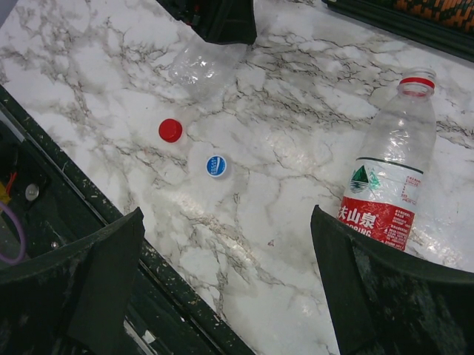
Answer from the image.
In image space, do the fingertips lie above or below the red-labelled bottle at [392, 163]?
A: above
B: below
B
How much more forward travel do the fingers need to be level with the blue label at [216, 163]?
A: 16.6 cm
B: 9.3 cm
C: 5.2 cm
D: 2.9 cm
A
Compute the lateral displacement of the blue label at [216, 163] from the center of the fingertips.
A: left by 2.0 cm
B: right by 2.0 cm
A
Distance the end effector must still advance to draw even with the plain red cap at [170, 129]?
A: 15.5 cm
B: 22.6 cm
B
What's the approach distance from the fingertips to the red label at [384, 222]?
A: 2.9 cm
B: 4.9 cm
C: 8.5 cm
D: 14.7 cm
B
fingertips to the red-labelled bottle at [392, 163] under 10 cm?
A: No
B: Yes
A
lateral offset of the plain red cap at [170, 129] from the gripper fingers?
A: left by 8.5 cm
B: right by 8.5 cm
A
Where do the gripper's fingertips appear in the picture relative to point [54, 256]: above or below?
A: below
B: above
B
